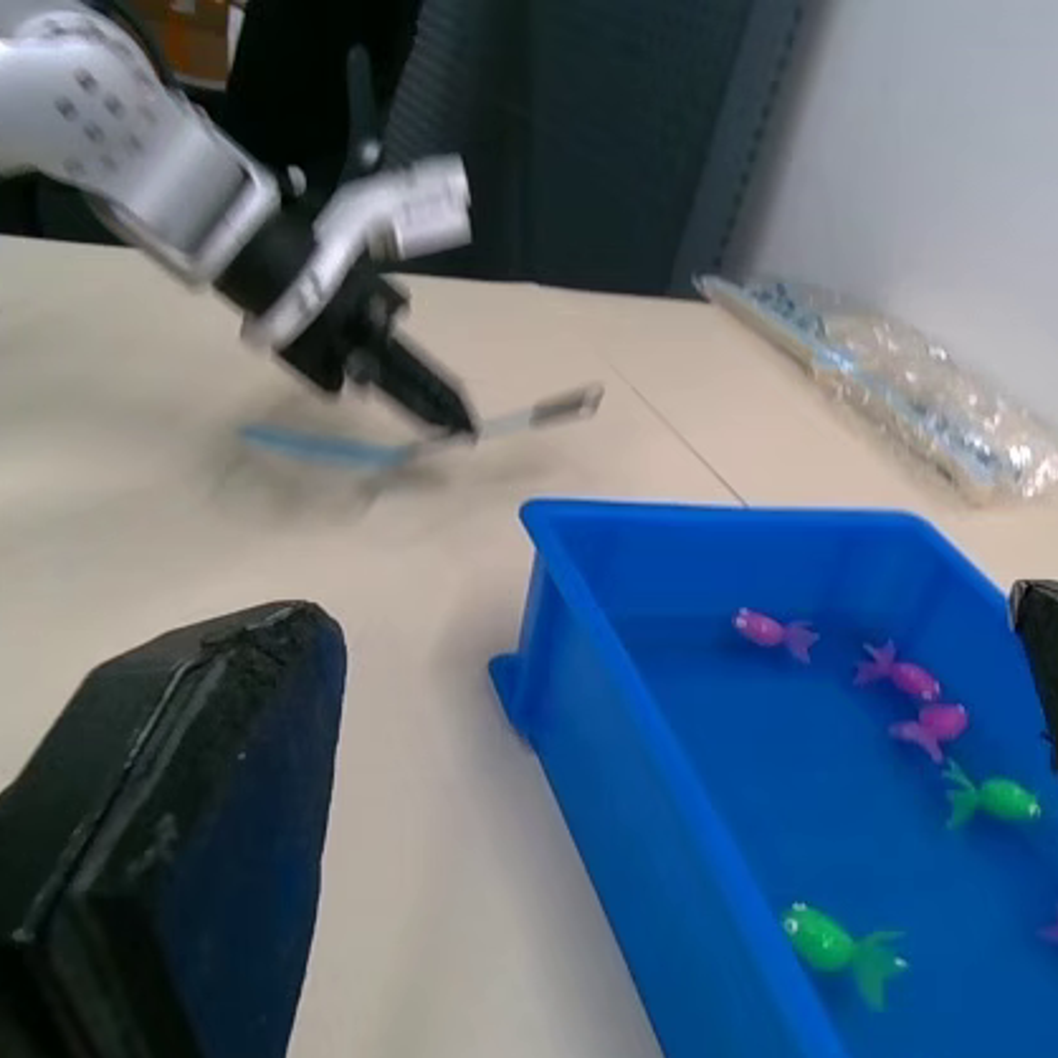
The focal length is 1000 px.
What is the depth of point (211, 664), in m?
0.074
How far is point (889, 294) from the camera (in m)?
0.934
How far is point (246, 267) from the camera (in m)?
0.390
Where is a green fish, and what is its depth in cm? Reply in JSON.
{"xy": [818, 937], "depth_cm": 29.3}
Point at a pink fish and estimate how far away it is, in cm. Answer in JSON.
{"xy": [763, 631], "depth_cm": 40.7}
